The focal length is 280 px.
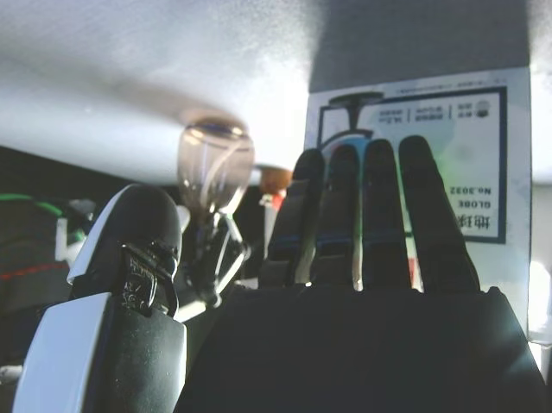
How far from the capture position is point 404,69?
18.4 centimetres

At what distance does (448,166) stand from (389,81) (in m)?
0.076

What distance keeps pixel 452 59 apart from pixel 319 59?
0.083 m

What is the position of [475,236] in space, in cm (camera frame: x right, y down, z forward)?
(11.5, 1.7, 15.5)

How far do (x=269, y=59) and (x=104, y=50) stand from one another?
0.136m

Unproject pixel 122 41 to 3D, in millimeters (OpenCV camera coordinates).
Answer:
(-114, -123, 216)

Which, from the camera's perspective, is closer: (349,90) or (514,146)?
(514,146)

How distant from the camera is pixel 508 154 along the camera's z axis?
6.09 inches

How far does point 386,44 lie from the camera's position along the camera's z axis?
16.8cm

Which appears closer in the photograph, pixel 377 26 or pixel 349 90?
pixel 377 26

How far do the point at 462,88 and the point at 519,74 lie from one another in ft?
0.101

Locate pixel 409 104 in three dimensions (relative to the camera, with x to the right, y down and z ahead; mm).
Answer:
(91, -70, 188)

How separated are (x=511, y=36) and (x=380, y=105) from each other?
79 mm

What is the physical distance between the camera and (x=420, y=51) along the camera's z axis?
167mm

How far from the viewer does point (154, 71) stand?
9.79 inches

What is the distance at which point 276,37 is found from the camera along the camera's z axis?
0.181 m

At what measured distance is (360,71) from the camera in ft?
0.644

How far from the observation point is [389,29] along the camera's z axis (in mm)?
157

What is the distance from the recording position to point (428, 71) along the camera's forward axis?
0.181 metres

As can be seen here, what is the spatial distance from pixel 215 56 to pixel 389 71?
0.411 feet
